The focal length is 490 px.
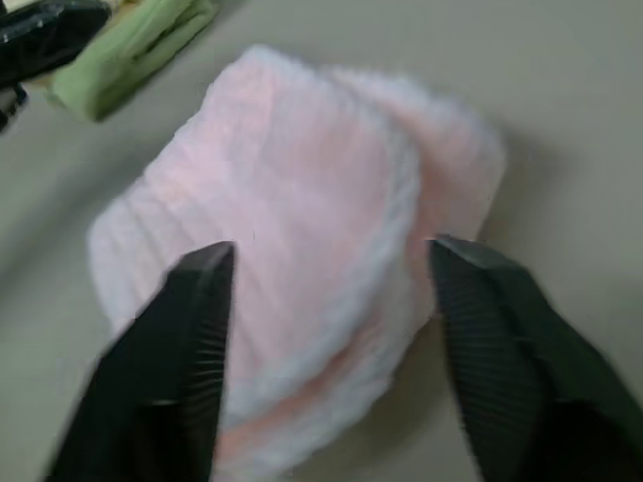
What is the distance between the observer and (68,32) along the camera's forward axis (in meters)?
0.203

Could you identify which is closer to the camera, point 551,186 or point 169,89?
point 551,186

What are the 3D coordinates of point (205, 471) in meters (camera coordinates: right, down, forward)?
(-0.016, 0.033, 0.070)

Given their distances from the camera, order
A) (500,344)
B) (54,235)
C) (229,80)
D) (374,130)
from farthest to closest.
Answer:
1. (54,235)
2. (229,80)
3. (374,130)
4. (500,344)

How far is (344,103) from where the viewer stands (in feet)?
0.493

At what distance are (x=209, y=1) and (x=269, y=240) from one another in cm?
34.5

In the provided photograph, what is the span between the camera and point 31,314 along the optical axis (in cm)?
26.0

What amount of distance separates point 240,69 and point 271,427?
14.0 centimetres

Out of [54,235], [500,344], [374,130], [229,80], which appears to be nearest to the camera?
[500,344]

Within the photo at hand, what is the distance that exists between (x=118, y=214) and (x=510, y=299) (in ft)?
0.622

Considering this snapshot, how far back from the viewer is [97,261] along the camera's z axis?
0.679 feet

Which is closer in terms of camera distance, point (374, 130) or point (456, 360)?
point (456, 360)

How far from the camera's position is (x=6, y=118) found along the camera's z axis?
0.743 feet

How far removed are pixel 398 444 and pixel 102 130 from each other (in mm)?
346

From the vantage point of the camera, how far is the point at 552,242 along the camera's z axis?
0.153 m

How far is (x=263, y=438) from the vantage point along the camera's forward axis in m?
0.125

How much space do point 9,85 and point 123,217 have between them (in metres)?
0.083

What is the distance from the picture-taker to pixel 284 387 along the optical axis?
11.8cm

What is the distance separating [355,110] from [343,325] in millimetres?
67

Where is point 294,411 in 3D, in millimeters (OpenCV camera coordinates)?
(-7, 42, 124)

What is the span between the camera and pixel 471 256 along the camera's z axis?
8.7 cm

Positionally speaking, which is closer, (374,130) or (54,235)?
(374,130)

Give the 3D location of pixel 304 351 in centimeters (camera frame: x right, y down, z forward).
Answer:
(-0.4, 2.7, 12.0)
